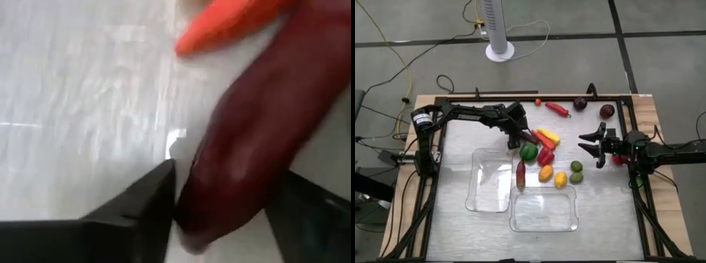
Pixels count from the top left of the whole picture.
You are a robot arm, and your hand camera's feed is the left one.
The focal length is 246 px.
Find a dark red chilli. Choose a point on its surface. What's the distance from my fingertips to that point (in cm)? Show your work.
Where the fingertips would meet: at (217, 171), depth ≈ 11.0 cm
Dark red chilli: at (284, 118), depth ≈ 7.8 cm
Ahead = object depth − fingertip depth = 7.8 − 11.0 = -3.2 cm
Right of the fingertips ≈ 1.8 cm
Down from the fingertips ≈ -2.2 cm
Straight-line distance = √(ahead² + right² + down²) = √((-3.2)² + 1.8² + (-2.2)²) = 4.3 cm
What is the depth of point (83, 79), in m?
0.119
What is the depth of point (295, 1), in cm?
10.6
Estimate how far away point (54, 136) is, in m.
0.118
